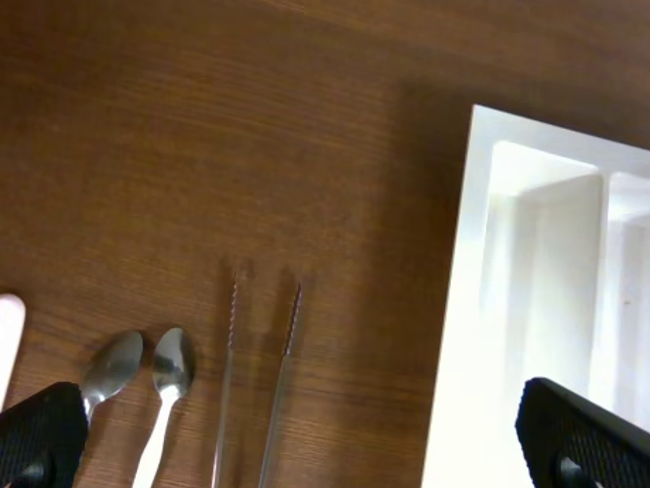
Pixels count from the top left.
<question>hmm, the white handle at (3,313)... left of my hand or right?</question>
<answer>Left.</answer>
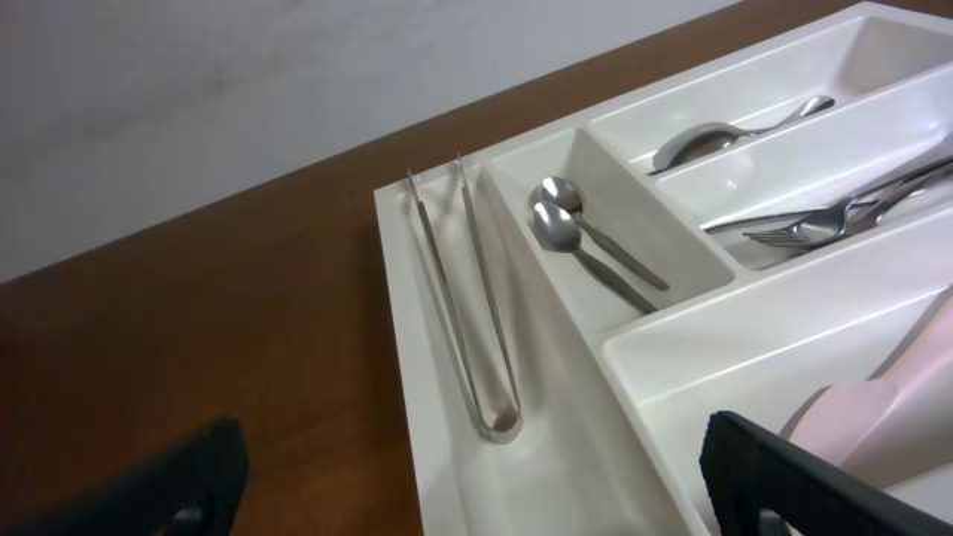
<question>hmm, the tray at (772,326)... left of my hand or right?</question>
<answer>Right.</answer>
